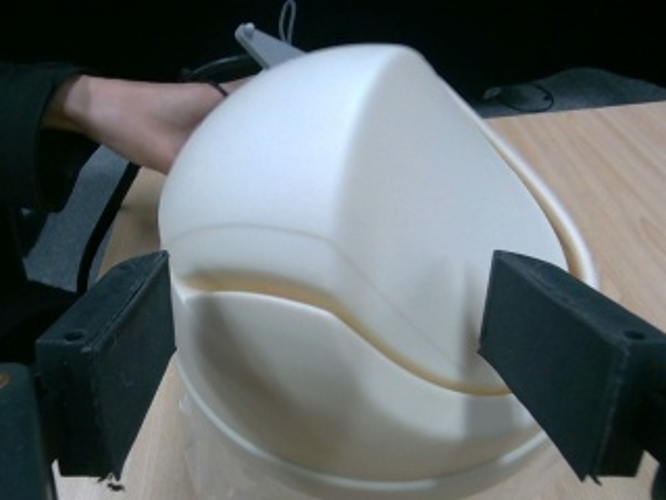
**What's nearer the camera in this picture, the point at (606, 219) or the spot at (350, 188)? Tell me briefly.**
The spot at (350, 188) is in front.

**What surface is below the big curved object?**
It is over a light wood-grain tabletop.

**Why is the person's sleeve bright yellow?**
The sleeve isn't yellow; it is dark, close to black.

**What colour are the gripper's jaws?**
Black or very dark grey

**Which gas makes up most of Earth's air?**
Nitrogen

